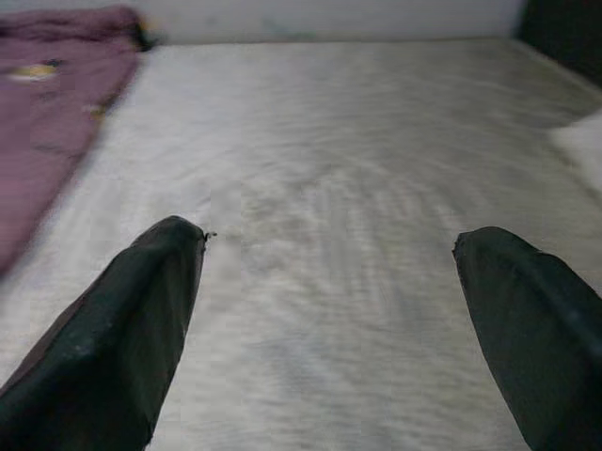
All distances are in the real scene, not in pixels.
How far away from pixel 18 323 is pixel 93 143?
424mm

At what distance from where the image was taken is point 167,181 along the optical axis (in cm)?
66.8

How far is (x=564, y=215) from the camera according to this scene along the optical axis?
60.0 cm

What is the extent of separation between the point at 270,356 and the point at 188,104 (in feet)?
2.197

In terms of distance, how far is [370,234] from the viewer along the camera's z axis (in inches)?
22.24

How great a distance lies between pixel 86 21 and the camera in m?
1.072

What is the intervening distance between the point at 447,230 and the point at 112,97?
79.8 cm

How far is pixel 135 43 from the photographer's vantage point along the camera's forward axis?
1.117m

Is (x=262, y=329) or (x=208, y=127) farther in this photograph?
(x=208, y=127)

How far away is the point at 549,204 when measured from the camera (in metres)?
0.621

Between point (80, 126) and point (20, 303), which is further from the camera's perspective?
point (80, 126)

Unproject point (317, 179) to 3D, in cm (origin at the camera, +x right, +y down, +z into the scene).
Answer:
(2.9, -7.5, 66.9)

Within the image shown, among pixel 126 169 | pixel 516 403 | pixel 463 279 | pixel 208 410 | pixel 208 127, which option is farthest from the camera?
pixel 208 127

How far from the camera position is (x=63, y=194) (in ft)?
2.106

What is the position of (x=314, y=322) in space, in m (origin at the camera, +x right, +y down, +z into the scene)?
(0.017, 0.118, 0.453)

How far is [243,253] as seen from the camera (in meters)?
0.539

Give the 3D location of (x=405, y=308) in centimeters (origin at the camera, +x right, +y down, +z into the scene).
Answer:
(12.8, 10.4, 46.6)

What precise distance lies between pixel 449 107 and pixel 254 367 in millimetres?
742

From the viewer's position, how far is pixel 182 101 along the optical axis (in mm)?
902

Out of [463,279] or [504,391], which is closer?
[504,391]

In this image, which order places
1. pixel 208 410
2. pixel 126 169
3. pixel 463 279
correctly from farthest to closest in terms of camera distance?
1. pixel 126 169
2. pixel 208 410
3. pixel 463 279

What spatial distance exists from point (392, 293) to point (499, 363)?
1.336 feet

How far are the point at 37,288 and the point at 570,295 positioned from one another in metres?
0.579
